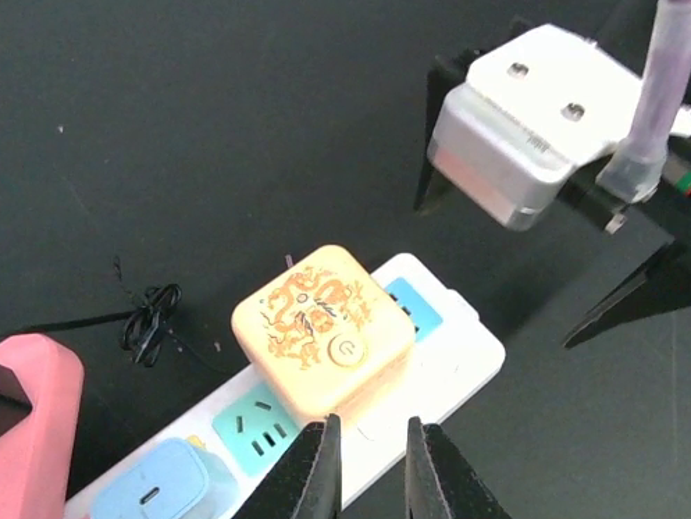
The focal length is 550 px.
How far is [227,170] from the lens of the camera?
1.188 feet

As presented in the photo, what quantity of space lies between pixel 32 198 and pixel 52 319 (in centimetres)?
9.2

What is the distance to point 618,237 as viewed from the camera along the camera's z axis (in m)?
0.32

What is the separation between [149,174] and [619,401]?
1.029 ft

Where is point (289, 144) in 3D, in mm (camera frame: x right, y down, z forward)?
(-37, -77, 369)

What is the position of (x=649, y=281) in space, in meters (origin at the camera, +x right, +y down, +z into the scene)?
(0.114, 0.008, 0.198)

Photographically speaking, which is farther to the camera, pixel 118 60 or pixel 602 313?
pixel 118 60

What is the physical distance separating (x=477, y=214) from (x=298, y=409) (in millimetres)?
187

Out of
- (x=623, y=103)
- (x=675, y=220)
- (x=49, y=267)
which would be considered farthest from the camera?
(x=49, y=267)

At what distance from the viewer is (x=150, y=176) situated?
0.36 metres

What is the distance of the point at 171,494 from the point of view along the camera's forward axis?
7.86 inches

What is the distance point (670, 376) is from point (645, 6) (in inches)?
7.54

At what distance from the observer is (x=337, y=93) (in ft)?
1.27

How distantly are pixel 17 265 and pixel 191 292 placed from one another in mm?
113

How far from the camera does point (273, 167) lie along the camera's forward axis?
0.36 metres

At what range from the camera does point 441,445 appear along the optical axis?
0.08 metres

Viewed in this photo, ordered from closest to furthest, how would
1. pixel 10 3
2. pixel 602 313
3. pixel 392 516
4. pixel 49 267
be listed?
pixel 602 313 < pixel 392 516 < pixel 49 267 < pixel 10 3

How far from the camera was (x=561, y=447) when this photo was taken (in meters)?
0.27

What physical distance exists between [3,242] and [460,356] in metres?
0.29

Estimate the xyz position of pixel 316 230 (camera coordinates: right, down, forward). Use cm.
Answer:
(-1.8, -1.8, 33.6)

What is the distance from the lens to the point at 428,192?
26.2 cm

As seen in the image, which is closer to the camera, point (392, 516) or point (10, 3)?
point (392, 516)
